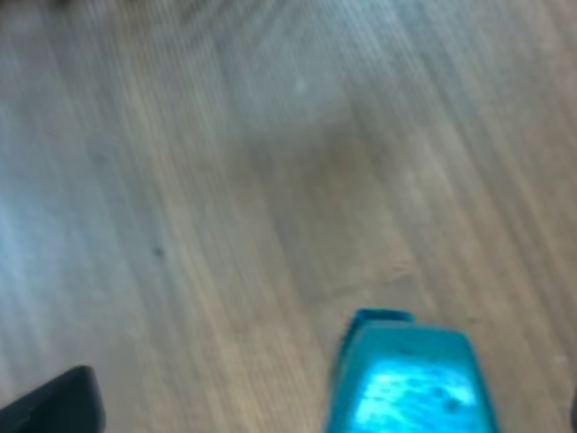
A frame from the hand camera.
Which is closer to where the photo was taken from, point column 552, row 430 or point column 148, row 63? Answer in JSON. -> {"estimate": "point column 552, row 430"}
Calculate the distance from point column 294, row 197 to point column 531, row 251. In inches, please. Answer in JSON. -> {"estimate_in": 4.4}
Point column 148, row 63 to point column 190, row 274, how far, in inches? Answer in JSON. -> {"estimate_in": 4.1}
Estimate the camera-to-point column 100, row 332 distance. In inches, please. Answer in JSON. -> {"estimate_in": 9.5}
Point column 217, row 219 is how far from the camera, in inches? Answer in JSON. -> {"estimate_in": 9.6}
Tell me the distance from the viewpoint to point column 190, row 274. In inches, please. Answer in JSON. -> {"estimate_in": 9.5}
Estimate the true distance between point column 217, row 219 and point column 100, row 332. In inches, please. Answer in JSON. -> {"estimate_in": 2.8}
